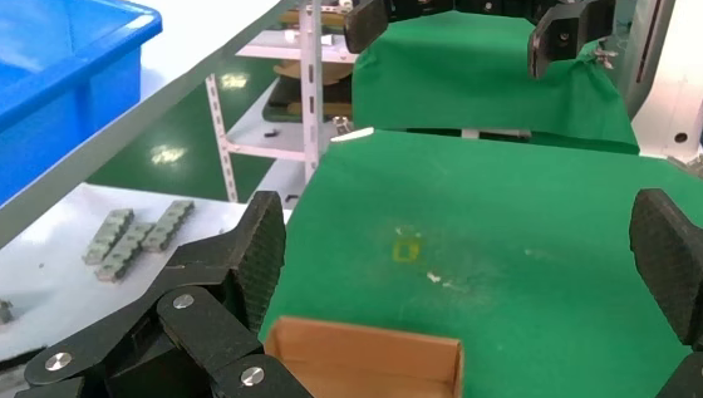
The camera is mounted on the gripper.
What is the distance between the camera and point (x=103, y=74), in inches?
14.0in
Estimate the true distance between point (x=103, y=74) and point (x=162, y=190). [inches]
75.0in
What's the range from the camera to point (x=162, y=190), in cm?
218.0cm
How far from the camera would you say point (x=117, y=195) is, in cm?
108.0cm
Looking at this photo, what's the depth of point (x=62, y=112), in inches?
13.0in
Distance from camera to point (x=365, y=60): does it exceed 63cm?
yes
